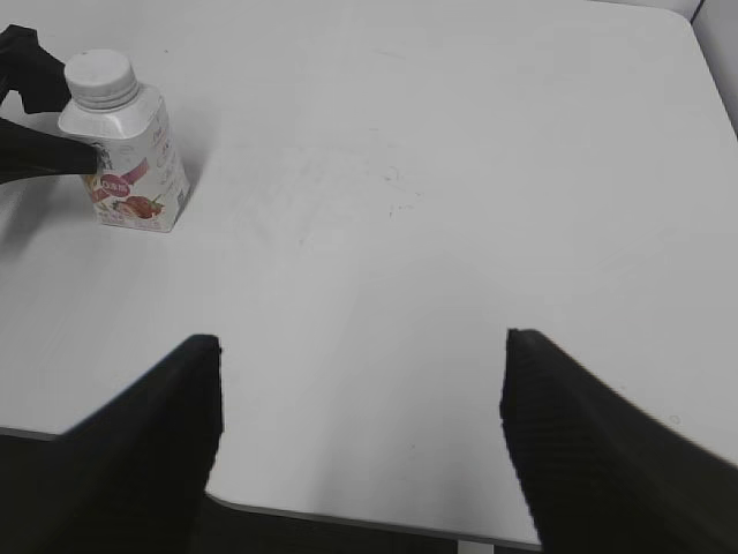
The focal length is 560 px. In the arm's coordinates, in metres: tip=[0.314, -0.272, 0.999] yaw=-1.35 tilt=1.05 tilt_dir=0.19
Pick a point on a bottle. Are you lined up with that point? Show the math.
Bottle: pixel (136, 167)
Where the gripper would land if lowered straight down: below the picture
Gap right in the picture ≈ -0.139 m
Gap up in the picture ≈ 0.225 m
Picture right, in the arm's axes = (cos(yaw), sin(yaw)) = (cos(-1.35), sin(-1.35)) = (0.219, -0.976)
Picture up, in the arm's axes = (-sin(yaw), cos(yaw)) = (0.976, 0.219)
Move = gap right × picture right + gap up × picture up = -0.139 × (0.219, -0.976) + 0.225 × (0.976, 0.219) = (0.189, 0.185) m
Goal = tip + move = (0.314, -0.272) + (0.189, 0.185) = (0.503, -0.087) m
Length of the move = √(0.189² + 0.185²) = 0.264 m
Lined up (within 0.02 m)? 0.264 ≥ 0.02, so no
